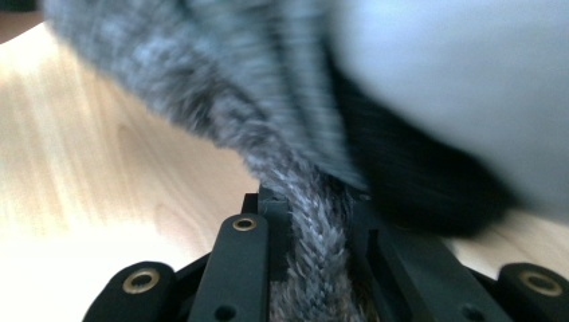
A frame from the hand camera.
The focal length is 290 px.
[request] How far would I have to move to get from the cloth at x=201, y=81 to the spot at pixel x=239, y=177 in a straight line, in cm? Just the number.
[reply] 8.1
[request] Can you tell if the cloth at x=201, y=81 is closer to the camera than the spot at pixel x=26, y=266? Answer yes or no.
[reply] Yes.
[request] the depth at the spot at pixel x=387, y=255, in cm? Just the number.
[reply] 6.4
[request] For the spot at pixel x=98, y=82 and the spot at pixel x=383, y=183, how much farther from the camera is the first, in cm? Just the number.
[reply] 13.0
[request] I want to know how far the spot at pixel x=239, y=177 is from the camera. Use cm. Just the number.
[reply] 15.4
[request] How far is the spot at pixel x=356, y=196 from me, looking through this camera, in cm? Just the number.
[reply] 7.7
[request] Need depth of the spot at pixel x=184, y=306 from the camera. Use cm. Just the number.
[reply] 6.0
